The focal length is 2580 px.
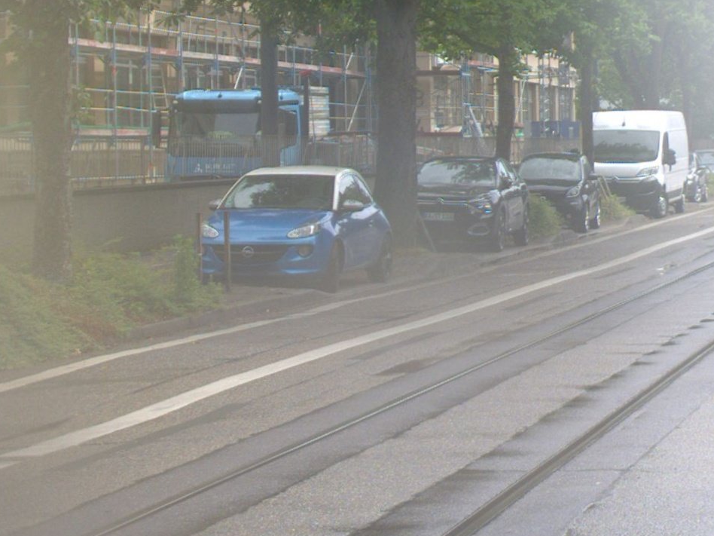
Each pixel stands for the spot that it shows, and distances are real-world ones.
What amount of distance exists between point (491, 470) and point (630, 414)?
2.34m

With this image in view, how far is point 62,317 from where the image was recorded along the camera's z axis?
21.6 m

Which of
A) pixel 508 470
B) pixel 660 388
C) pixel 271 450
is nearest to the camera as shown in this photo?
pixel 508 470

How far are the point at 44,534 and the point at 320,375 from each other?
293 inches

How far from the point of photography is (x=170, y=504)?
447 inches

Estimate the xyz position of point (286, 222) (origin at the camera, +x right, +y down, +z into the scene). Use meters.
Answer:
(-0.83, -0.54, 30.37)

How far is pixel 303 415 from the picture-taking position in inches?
606

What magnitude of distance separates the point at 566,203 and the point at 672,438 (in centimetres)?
3269

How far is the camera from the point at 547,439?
13419 mm

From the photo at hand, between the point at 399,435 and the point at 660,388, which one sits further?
the point at 660,388

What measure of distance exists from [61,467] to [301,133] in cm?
3632

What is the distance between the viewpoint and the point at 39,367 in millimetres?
20024

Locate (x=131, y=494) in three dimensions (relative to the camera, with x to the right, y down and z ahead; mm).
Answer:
(-1014, 1012, 11749)

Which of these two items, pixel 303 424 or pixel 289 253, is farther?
pixel 289 253

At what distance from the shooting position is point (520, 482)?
1179cm

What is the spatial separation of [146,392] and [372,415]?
2659mm

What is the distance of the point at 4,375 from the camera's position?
19512 millimetres

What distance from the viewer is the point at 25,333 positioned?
20475 mm

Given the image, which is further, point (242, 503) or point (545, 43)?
point (545, 43)

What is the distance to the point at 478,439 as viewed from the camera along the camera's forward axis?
13639 millimetres

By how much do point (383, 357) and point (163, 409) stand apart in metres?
3.29

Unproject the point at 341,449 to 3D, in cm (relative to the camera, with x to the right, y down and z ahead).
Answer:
(-8, 92, 1320)

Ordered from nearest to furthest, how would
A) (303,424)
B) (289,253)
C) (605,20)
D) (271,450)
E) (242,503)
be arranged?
(242,503) → (271,450) → (303,424) → (289,253) → (605,20)
